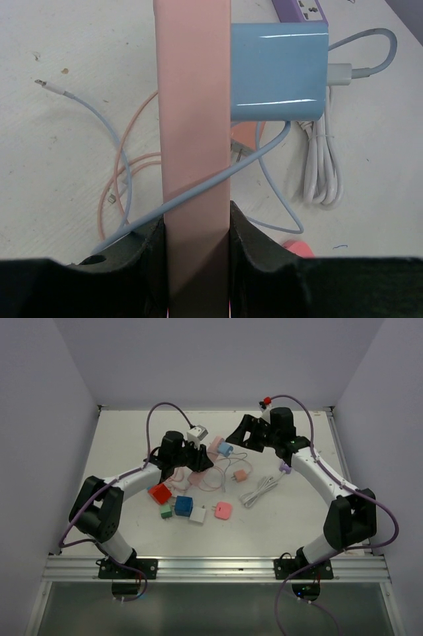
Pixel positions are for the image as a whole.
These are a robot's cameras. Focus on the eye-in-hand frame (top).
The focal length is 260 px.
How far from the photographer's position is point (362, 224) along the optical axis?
337 mm

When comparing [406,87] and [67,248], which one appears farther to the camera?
[406,87]

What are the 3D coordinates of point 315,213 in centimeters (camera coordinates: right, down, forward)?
(12.3, 6.4, 31.5)

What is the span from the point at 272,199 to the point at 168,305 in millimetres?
210

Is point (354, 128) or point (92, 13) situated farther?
point (354, 128)

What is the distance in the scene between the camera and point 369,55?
0.428m

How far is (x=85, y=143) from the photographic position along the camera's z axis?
242mm

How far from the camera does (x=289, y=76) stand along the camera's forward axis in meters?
0.106

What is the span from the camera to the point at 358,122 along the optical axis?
379mm

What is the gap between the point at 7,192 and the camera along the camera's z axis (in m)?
0.212

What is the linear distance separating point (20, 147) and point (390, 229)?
447mm

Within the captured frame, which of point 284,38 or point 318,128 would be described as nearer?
point 284,38

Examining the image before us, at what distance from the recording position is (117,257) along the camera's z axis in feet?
0.247

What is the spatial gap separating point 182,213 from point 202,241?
0.014 meters

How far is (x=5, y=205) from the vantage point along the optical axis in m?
0.210

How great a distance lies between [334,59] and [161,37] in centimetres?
38.3

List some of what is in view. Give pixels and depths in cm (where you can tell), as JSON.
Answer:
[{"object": "pink socket", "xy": [192, 132], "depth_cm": 9.4}, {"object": "light blue wire", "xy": [197, 192]}, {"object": "blue plug", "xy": [279, 72], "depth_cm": 10.5}]

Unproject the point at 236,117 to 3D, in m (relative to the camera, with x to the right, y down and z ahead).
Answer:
(0.009, -0.019, 0.111)
